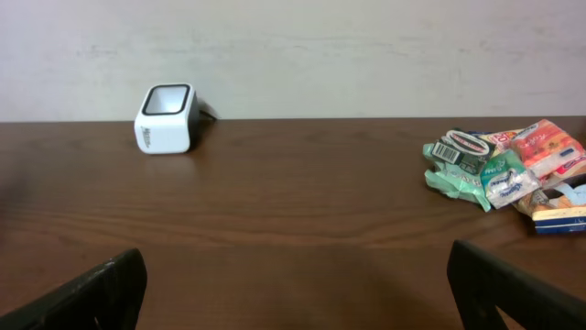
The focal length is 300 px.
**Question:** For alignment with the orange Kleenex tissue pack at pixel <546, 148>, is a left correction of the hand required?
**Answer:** No

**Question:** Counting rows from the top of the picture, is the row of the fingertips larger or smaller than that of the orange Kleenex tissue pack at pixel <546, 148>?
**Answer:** Larger

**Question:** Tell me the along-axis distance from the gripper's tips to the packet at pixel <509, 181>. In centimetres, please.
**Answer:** 24.2 cm

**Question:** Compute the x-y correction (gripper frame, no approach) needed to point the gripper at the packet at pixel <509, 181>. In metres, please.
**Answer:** Right by 0.261 m, then down by 0.095 m

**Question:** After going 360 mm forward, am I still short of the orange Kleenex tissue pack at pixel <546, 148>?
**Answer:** No

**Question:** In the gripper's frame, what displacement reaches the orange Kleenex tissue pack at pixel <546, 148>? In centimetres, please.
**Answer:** Right by 30.8 cm, then down by 5.9 cm, then forward by 26.2 cm

